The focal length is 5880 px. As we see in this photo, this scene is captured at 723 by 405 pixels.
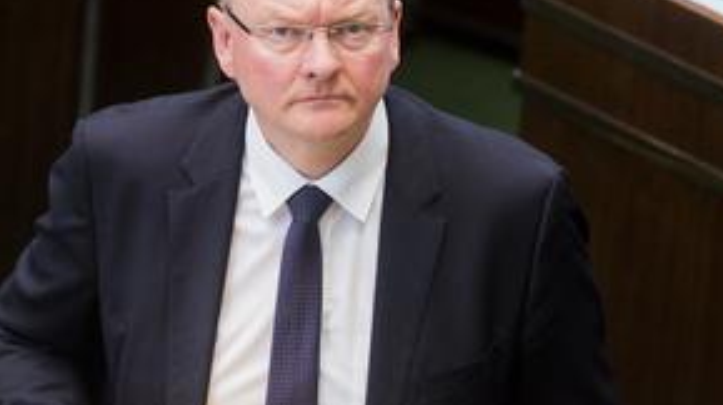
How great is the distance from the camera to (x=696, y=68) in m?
7.70

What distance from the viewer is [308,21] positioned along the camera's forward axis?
19.4 ft

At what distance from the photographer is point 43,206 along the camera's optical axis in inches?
369

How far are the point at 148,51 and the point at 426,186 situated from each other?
3.23 meters

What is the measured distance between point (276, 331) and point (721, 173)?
1.70 metres

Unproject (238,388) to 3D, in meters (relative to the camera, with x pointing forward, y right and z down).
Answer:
(6.21, -0.13, 0.20)

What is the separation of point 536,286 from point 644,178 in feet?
5.92

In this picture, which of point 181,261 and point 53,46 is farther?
point 53,46

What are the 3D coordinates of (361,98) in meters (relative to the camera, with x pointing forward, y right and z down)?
(5.94, 0.00, -0.10)

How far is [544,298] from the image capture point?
20.3 feet

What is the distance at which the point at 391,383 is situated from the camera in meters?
6.13

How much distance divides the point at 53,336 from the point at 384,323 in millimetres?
457

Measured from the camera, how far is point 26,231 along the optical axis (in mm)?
9456

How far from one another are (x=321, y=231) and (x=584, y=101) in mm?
1909

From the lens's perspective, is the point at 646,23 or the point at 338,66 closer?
the point at 338,66

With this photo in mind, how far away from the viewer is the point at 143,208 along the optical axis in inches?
248

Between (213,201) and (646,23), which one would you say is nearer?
(213,201)

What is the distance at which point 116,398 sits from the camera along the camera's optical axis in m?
6.33

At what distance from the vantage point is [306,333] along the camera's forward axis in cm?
614

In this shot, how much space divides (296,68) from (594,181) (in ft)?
7.39

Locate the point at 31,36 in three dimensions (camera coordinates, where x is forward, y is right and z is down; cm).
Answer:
(913, -51, -26)
